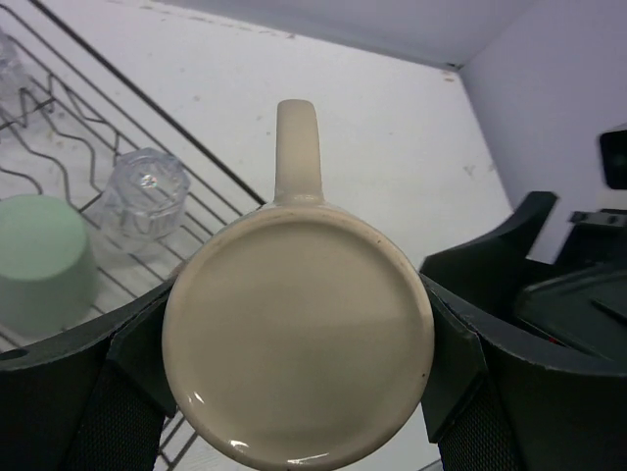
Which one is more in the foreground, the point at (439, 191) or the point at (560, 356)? the point at (560, 356)
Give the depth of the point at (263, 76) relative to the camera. 58.3 cm
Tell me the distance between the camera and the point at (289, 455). 9.9 cm
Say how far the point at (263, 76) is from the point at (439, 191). 36.9 cm
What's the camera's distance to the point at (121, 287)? 39.0 cm
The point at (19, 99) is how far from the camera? 39.3 cm
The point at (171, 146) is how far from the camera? 46.9 cm
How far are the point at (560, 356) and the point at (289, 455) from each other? 7.0 cm
